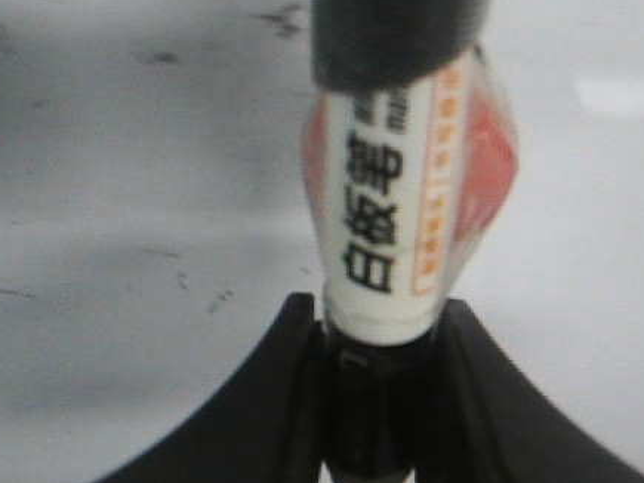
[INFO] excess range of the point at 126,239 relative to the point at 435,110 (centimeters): 9.8
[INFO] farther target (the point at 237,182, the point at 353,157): point at 237,182
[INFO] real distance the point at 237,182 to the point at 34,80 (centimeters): 4.3
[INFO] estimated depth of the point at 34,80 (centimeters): 13.8
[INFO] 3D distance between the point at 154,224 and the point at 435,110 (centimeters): 10.6
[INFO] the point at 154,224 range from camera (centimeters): 16.9
